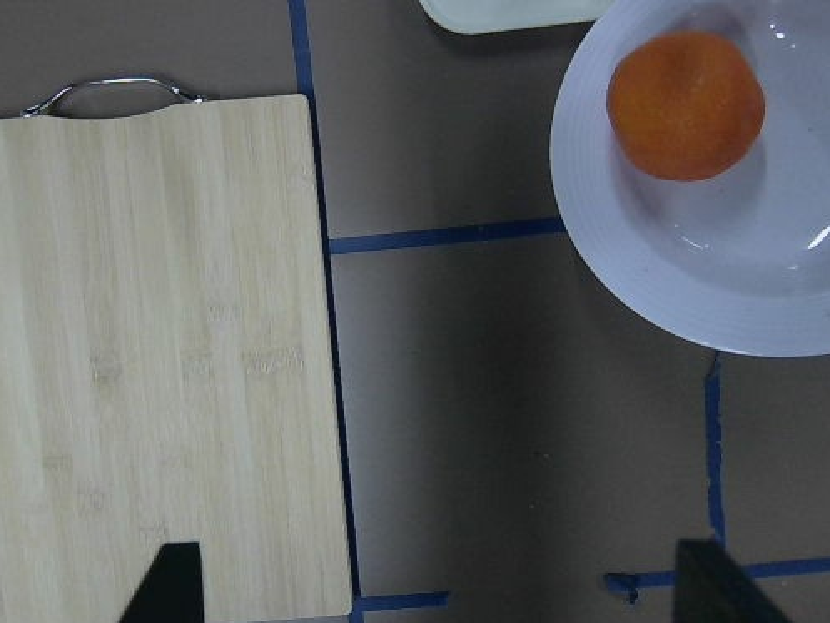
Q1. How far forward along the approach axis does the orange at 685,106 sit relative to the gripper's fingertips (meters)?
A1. 0.266 meters.

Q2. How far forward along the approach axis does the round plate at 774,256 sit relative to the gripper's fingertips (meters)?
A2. 0.326 meters.

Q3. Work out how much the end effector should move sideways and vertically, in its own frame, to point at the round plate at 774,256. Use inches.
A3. 9.2 inches right / 1.5 inches up.

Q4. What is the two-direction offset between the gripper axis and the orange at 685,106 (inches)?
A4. 6.0 inches right / 4.8 inches up.

